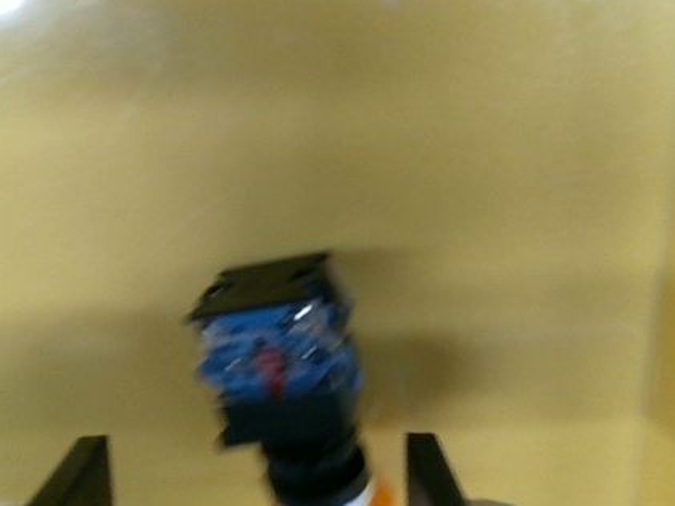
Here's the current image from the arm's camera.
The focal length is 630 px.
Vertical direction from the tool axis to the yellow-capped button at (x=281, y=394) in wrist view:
up
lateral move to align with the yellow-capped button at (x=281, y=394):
0.6cm to the right
